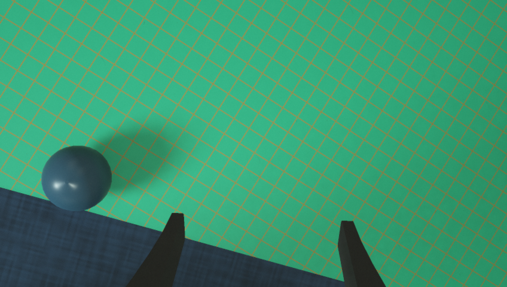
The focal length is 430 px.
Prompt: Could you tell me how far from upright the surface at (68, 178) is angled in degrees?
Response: 82

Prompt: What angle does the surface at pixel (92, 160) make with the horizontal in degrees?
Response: 57

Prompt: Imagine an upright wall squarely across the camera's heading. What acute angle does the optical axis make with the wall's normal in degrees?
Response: 84

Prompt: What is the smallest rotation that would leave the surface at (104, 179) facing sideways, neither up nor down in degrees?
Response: 25

